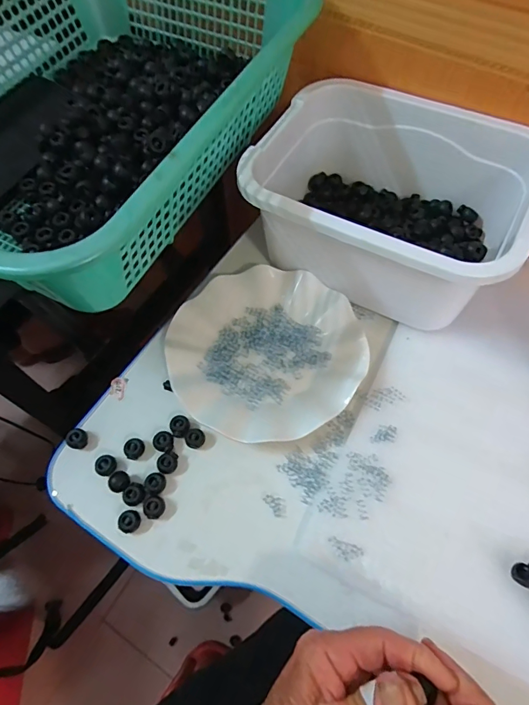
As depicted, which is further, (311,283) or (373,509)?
(311,283)

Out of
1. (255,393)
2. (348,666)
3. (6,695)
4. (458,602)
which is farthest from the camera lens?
(6,695)

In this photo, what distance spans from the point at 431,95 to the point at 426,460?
1.151 ft

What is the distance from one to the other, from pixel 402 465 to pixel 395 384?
0.08 metres

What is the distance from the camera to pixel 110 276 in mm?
300

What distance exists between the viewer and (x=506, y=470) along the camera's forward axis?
36.5cm

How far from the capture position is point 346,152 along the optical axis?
1.605ft

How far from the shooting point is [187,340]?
16.60 inches

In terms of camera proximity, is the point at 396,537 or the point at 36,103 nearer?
the point at 396,537

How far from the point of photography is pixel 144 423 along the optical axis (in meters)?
0.40

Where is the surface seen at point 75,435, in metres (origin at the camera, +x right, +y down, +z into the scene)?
(-0.169, 0.074, 0.380)

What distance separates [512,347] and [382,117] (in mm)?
266

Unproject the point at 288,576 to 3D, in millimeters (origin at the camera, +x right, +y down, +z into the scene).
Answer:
(19, 177, 338)

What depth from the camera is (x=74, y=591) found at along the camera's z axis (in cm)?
94.8

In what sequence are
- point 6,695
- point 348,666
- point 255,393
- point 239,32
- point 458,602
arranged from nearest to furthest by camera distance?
point 348,666 → point 458,602 → point 255,393 → point 239,32 → point 6,695

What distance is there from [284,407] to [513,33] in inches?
14.90

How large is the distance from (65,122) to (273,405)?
1.068 feet

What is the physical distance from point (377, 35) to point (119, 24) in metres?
0.29

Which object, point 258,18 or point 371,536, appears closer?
point 371,536

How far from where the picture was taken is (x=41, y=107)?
0.47 metres

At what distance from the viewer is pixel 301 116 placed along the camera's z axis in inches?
16.81

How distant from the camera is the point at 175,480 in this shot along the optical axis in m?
0.37

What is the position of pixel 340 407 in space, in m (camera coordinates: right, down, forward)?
(0.068, 0.049, 0.381)
